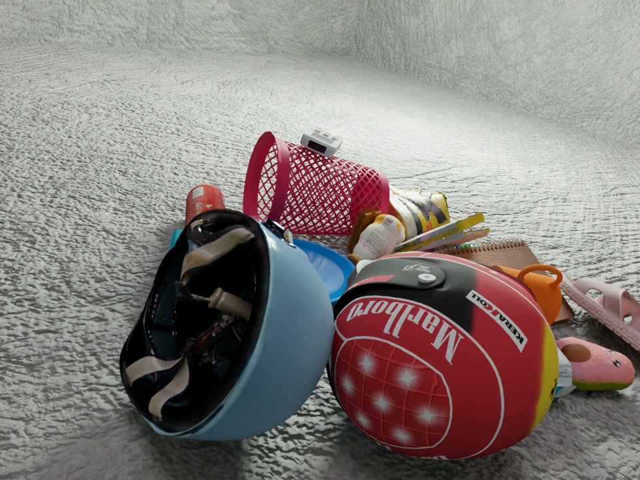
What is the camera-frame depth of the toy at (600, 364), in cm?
83.3
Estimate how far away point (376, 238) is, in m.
1.003
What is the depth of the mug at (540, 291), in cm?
87.7
